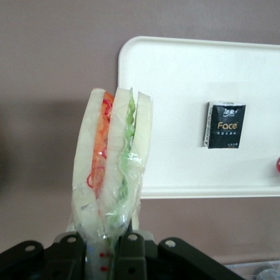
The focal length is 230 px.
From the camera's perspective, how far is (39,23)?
32.2cm

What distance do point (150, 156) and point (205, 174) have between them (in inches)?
4.38

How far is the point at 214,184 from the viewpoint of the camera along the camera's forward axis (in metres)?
0.433

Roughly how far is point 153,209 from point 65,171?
181 mm

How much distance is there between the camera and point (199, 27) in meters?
0.345

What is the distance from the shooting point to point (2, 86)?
342 mm

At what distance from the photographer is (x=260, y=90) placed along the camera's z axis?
0.381 meters

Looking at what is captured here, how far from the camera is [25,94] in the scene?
0.350m

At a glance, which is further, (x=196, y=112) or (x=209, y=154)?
(x=209, y=154)

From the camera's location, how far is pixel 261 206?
46.4cm

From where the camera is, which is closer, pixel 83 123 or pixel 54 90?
pixel 83 123

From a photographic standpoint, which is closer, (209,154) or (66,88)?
(66,88)

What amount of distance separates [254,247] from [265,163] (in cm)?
20.1

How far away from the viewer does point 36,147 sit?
378 mm

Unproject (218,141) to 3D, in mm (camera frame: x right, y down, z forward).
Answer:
(124, 3, 367)

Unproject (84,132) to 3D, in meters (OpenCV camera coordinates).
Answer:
(-0.036, -0.005, 0.148)

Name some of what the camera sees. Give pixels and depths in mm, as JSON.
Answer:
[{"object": "sandwich", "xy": [111, 177], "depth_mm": 128}, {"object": "tray", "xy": [183, 82], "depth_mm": 364}]

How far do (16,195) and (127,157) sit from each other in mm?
348
